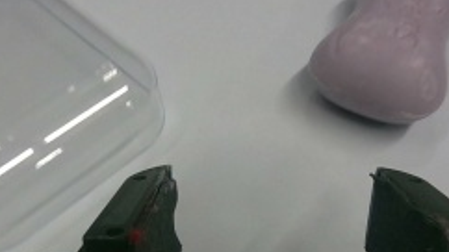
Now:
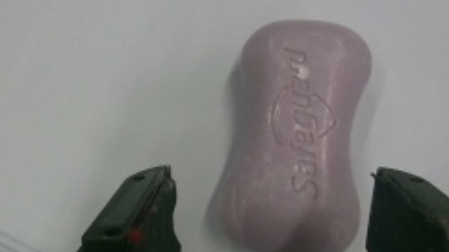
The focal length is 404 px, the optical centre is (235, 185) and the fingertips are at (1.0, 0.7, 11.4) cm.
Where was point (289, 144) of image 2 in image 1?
[397, 10]
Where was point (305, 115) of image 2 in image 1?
out of view
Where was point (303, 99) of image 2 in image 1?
out of view
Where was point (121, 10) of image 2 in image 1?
out of view
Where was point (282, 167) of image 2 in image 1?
[388, 20]
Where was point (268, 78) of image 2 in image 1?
out of view
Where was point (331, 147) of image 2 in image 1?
[435, 23]
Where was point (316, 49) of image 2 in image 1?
out of view
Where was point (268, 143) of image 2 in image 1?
[378, 7]
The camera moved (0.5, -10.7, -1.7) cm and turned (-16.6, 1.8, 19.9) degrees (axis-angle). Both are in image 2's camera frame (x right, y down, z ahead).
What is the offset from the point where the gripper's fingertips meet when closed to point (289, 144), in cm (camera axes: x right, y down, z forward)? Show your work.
In image 1: (397, 10)
Lens distortion: small
With the camera's turn undone = (397, 10) rotated by (16.6, -1.8, -19.9) degrees = (310, -206)
Shift in y = -206 - 144 = -350 px
Pixels from centre = -206 - 185 = -391 px
Depth = (focal length * move down - pixels from centre * move ahead) / shift = (404 * (-10.7) - (-391) * (-1.7)) / (-350) = (-4322.8 - 664.7) / (-350) = -4987.5 / (-350) = 14.2 cm
Right of the camera = (x - centre x) * depth / focal length = (289 - 235) * 14.2 / 404 = 1.9 cm
Down from the camera = (y - centre y) * depth / focal length = (144 - 185) * 14.2 / 404 = -1.4 cm
Offset = (right, down, depth) - fingertips = (1.9, -1.4, 14.2) - (1.0, 0.7, 11.4) = (0.9, -2.1, 2.8) cm
Is that point where the fingertips would close? no
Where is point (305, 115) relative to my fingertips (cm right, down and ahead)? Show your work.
In image 1: out of view, so can't triangulate
Depth: about 14.2 cm
Right of the camera = (x - centre x) * depth / focal length = (305 - 235) * 14.2 / 404 = 2.5 cm
Down from the camera = (y - centre y) * depth / focal length = (115 - 185) * 14.2 / 404 = -2.5 cm
Offset = (right, down, depth) - fingertips = (2.5, -2.5, 14.2) - (1.0, 0.7, 11.4) = (1.5, -3.2, 2.8) cm
Is that point where the fingertips would close? no
